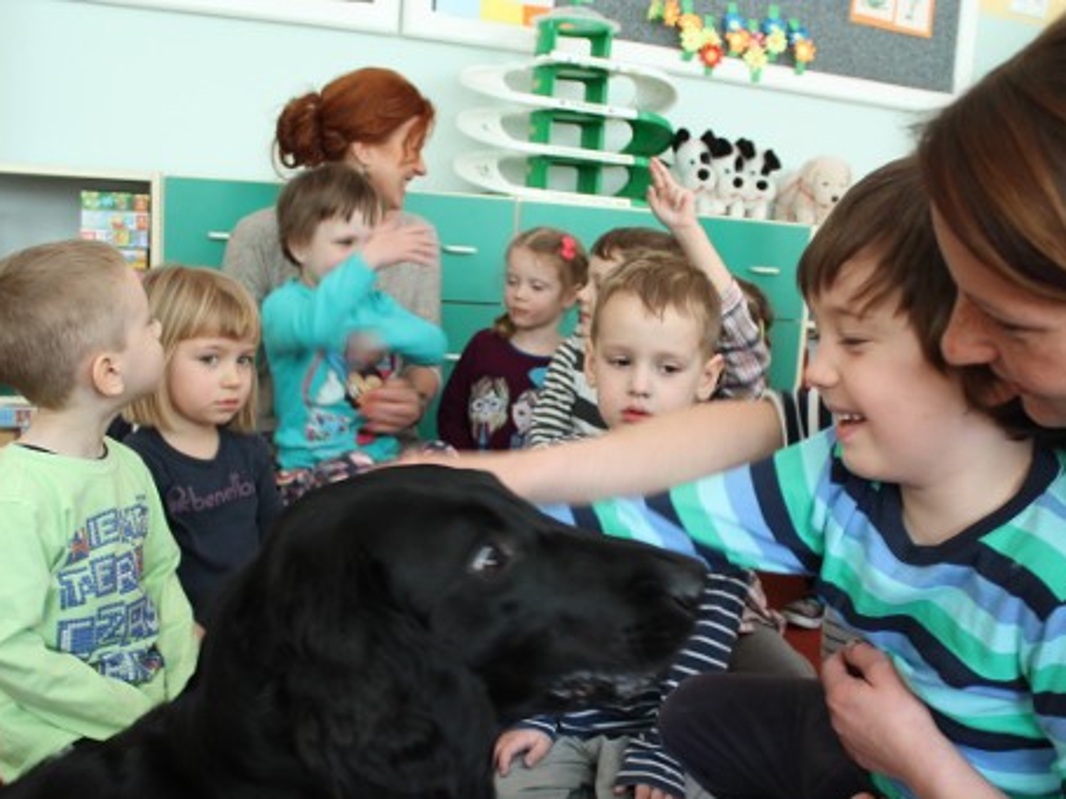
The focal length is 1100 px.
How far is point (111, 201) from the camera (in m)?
3.549
